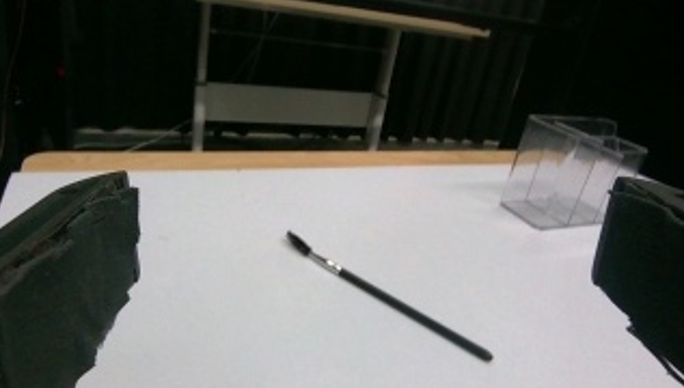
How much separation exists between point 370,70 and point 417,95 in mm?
425

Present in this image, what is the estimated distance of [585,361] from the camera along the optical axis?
1.022 feet

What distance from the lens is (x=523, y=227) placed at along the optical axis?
0.48 m

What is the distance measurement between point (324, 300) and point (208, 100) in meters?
1.54

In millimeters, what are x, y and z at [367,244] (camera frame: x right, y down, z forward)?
(21, 42, 393)

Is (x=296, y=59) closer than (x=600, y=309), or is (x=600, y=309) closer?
(x=600, y=309)

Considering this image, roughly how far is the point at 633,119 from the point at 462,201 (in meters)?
0.70

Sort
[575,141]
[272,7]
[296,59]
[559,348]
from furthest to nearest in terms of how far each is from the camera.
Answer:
[296,59] > [272,7] > [575,141] > [559,348]

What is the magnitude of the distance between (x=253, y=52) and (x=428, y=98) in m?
1.06

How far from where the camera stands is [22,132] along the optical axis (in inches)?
55.24

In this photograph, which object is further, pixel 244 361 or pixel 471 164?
pixel 471 164

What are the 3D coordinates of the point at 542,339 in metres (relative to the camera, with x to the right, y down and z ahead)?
(0.135, 0.098, 0.324)

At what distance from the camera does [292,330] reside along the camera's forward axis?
0.28 m

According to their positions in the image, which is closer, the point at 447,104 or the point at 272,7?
the point at 272,7

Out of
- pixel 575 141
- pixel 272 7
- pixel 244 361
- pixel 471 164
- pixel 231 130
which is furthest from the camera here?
pixel 231 130

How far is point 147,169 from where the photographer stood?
481mm

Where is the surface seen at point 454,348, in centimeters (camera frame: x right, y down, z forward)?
(7.0, 9.6, 29.9)

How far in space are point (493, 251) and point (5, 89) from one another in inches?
53.28

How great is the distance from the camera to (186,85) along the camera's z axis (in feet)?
6.86

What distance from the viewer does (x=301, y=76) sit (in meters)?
2.09

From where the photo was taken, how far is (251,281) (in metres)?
0.32

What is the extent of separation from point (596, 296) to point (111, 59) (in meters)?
2.02

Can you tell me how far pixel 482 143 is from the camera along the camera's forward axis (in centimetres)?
287.7
